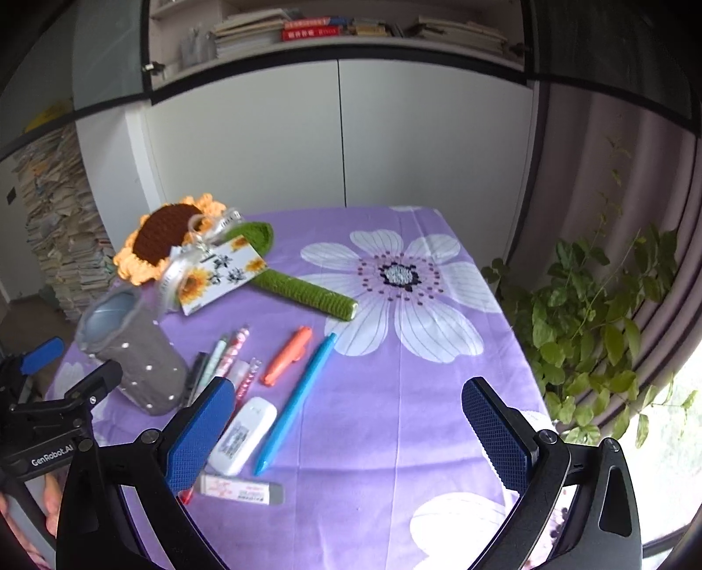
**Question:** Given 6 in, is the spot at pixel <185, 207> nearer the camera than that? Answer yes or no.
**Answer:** no

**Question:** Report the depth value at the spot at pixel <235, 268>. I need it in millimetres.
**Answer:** 289

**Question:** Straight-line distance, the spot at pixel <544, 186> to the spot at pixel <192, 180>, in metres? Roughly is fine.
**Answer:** 0.98

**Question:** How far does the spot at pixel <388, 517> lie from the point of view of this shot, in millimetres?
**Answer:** 130

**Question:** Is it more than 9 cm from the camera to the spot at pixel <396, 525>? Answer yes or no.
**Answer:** yes

